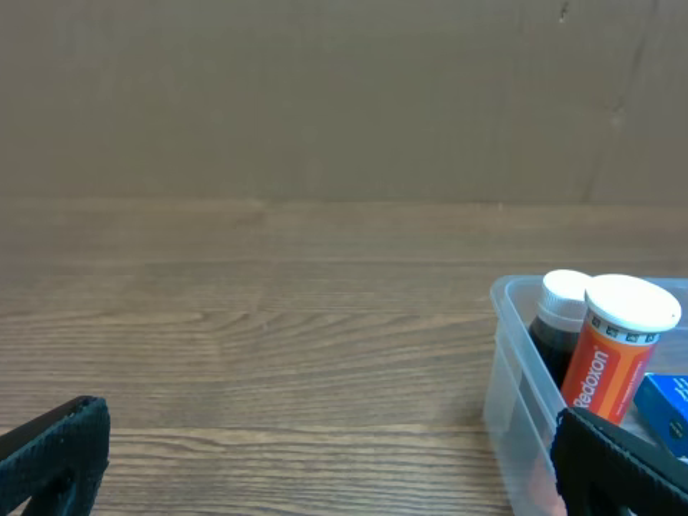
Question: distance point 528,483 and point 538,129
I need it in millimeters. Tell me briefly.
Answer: As the crow flies, point 528,483 to point 538,129 is 464mm.

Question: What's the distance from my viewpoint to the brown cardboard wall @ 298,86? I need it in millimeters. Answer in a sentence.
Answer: The brown cardboard wall @ 298,86 lies at roughly 547mm from the camera.

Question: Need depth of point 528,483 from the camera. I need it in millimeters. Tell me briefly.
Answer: The camera is separated from point 528,483 by 246mm.

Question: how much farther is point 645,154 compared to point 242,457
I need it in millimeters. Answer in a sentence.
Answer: The distance from the camera to point 645,154 minus the distance to point 242,457 comes out to 332mm.

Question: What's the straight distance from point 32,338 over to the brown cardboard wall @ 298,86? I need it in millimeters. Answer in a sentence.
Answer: The segment joining point 32,338 and the brown cardboard wall @ 298,86 has a length of 379mm.

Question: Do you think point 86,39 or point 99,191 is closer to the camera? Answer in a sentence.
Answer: Between point 86,39 and point 99,191, the lens is nearest to point 86,39.

